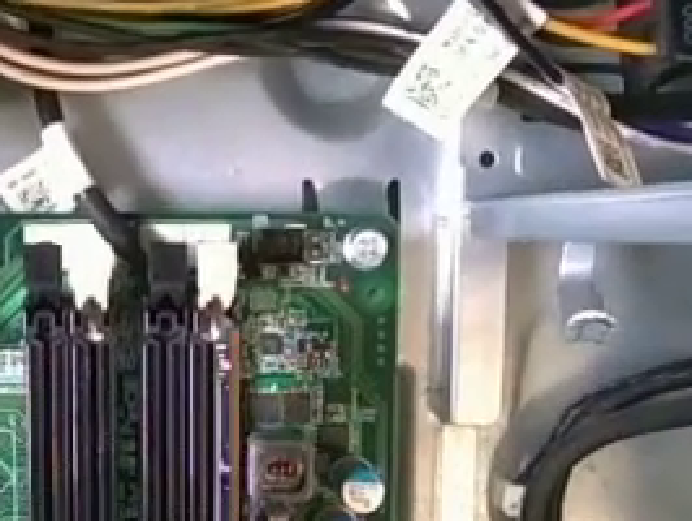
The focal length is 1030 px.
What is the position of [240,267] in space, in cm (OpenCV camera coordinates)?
(-1.9, 0.1, 18.2)

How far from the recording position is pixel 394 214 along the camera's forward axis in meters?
0.199

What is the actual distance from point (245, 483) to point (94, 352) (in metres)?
0.036

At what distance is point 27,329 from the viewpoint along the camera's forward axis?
0.550 feet

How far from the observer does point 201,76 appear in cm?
19.1

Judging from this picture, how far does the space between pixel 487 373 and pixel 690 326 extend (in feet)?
0.144

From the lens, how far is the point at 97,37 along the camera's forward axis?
0.180m

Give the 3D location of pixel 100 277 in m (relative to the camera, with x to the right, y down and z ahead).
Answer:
(-0.040, 0.003, 0.165)

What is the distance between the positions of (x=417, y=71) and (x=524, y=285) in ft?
0.198

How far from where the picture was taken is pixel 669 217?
12.6cm

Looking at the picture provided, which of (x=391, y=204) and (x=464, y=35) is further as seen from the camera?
(x=391, y=204)

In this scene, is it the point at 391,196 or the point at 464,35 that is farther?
the point at 391,196

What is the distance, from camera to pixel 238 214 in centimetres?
18.7

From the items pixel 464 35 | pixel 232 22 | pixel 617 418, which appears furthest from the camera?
pixel 617 418

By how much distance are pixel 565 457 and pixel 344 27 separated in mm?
92

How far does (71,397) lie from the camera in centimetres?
17.4

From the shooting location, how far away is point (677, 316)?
0.216m

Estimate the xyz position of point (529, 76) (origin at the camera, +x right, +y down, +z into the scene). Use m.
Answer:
(0.030, -0.031, 0.187)

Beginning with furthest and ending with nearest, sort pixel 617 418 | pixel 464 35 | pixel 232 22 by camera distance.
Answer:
pixel 617 418, pixel 232 22, pixel 464 35

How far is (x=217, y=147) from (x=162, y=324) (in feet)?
0.127

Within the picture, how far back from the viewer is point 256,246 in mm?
183

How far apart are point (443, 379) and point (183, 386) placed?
0.174 ft

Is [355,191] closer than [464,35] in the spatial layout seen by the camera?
No
